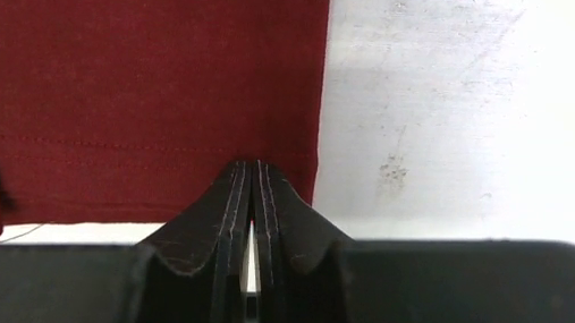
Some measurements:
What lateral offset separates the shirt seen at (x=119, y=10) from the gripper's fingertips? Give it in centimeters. 3.7 centimeters to the left
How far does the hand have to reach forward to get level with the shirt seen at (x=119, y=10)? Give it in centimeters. 2.7 centimeters
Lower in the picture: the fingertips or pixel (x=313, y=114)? the fingertips
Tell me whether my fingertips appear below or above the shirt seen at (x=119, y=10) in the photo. below
